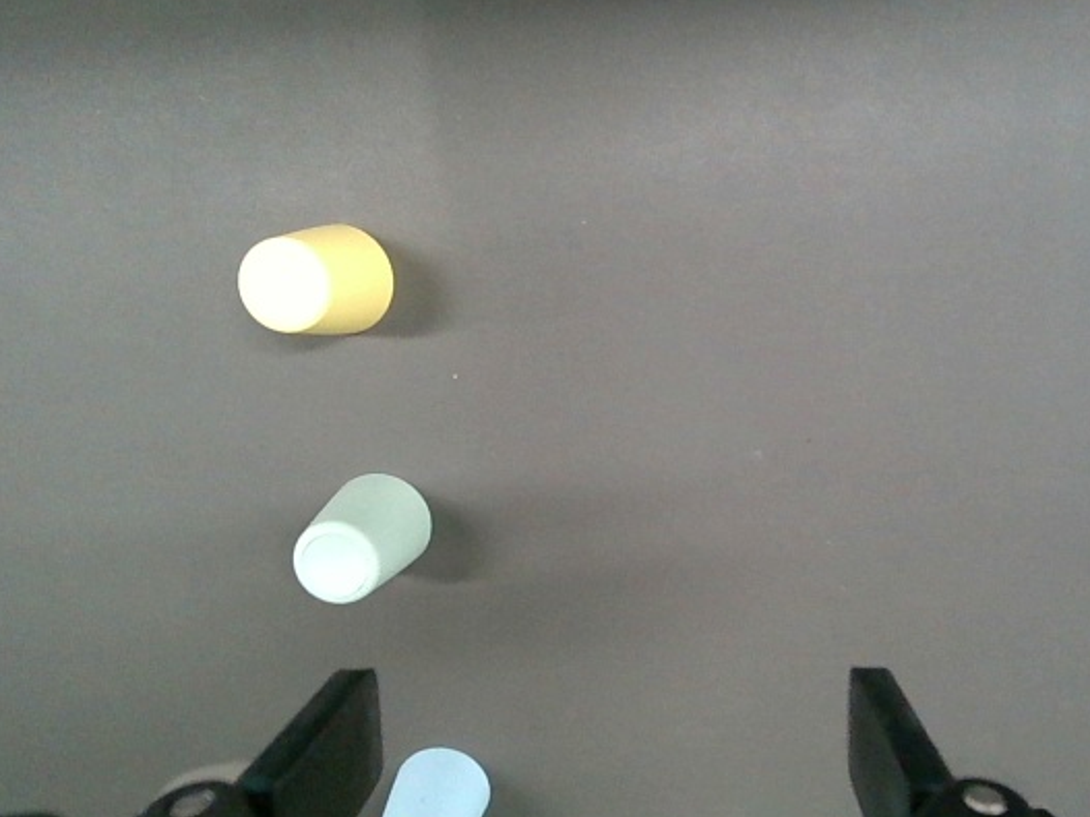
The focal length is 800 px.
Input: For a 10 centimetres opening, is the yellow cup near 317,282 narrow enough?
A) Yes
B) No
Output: A)
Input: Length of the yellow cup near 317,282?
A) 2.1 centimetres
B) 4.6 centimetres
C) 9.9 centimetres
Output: C)
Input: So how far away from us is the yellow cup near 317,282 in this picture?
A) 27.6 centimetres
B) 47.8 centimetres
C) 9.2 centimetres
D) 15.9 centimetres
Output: B)
